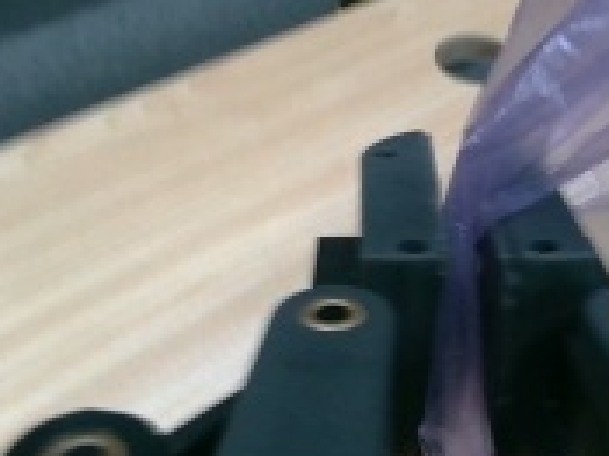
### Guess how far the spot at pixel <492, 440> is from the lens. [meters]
Around 0.09 m.

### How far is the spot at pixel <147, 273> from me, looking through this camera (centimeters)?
Around 31 cm.

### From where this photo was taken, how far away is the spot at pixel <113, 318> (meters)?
Around 0.29 m.

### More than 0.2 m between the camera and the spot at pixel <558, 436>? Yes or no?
No.

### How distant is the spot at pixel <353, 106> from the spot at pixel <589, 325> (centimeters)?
Around 32 cm.

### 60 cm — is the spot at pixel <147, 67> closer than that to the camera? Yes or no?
No.

